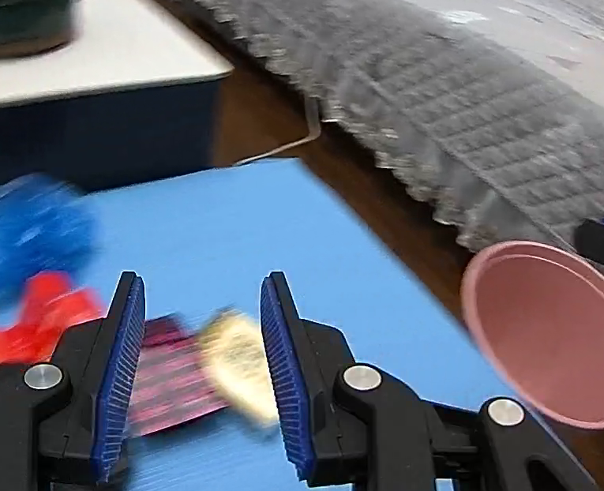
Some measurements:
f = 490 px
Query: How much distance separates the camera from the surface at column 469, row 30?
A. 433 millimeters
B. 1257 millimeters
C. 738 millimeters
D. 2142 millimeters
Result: C. 738 millimeters
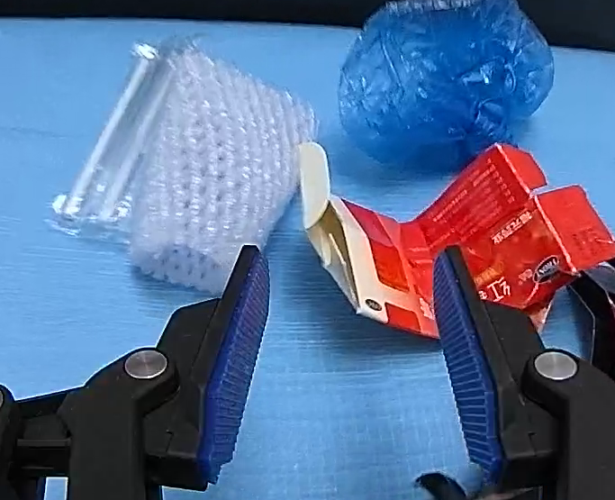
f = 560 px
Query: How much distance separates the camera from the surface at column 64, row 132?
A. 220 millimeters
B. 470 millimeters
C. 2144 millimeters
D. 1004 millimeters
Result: A. 220 millimeters
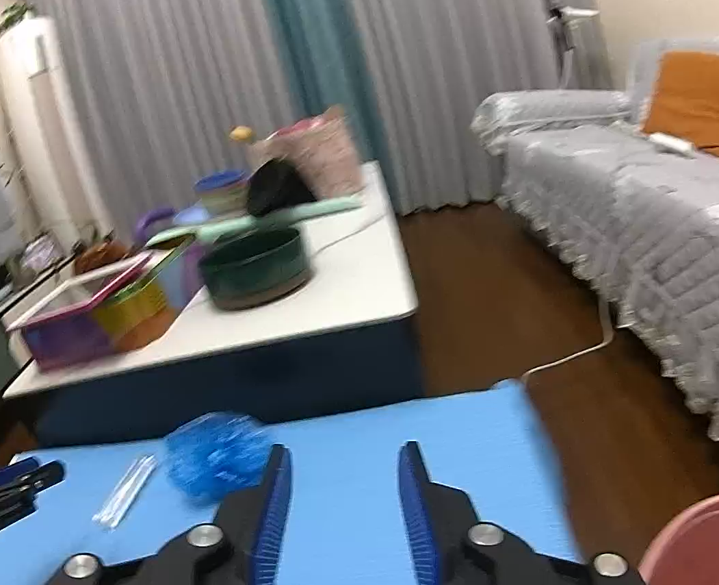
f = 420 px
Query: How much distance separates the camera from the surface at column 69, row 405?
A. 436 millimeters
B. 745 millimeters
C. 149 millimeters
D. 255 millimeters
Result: A. 436 millimeters
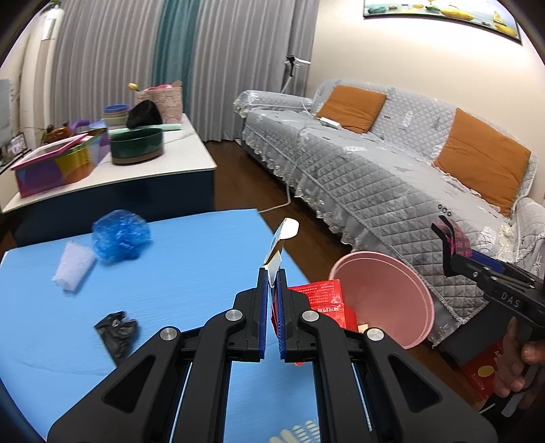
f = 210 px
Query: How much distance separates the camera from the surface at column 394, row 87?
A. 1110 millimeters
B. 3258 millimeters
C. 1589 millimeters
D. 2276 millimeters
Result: A. 1110 millimeters
